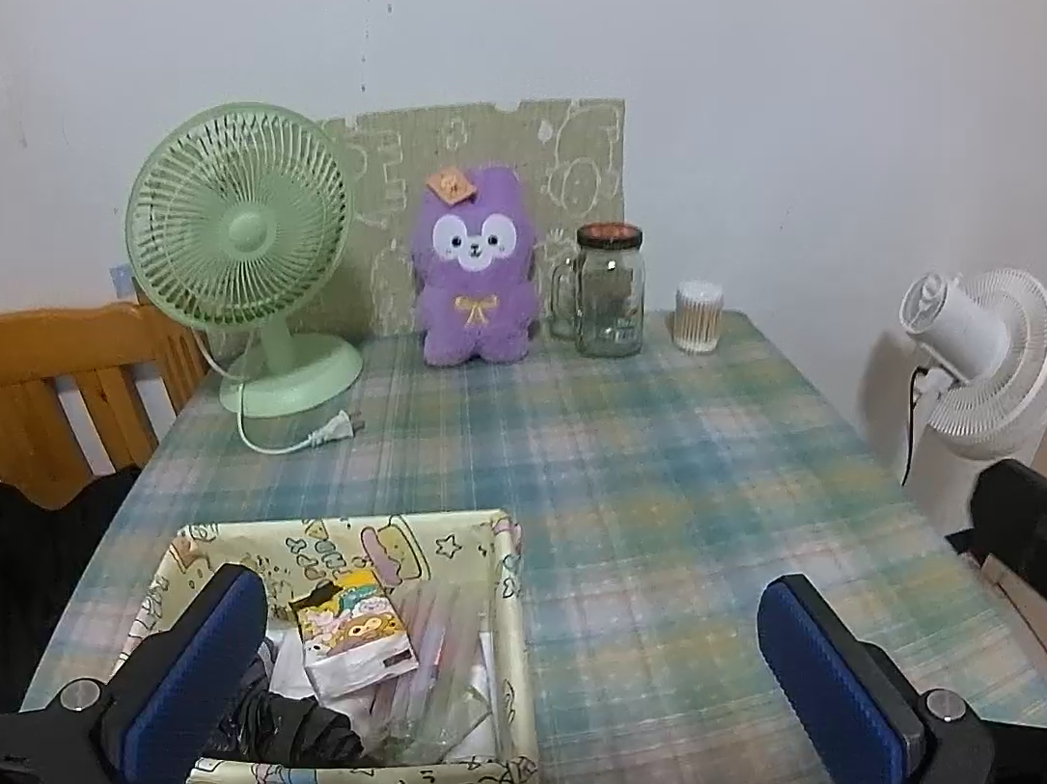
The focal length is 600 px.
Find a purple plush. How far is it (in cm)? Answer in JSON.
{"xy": [476, 282], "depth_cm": 62.8}
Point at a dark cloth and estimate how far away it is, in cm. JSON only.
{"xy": [290, 725], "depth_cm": 22.1}
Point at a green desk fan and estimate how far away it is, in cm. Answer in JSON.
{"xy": [242, 238], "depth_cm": 46.1}
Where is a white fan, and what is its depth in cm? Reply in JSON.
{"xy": [985, 354], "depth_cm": 61.4}
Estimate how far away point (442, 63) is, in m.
0.593
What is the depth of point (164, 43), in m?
0.527
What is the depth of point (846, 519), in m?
0.414
